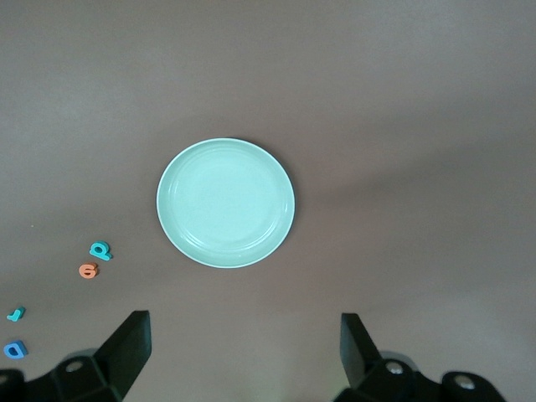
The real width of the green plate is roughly twenty centimetres.
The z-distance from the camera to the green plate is forty-nine centimetres.
